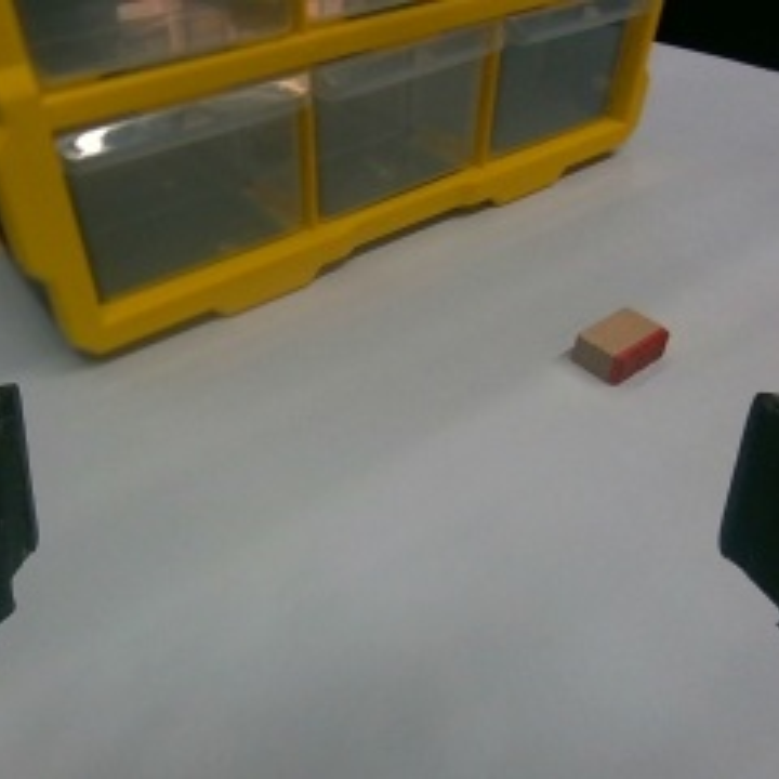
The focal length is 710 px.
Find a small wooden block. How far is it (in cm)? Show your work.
Location: (618, 345)
Edge pixels: (585, 367), (657, 322)
Size in the image = √((657 − 585)² + (367 − 322)²) = 85 px
Physical size ≈ 3.9 cm
Depth = focal length × physical size / size in the image = 710 × 3.9 / 85 = 32.6 cm
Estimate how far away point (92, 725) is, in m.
0.210
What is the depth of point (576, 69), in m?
0.425
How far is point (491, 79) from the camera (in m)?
0.385
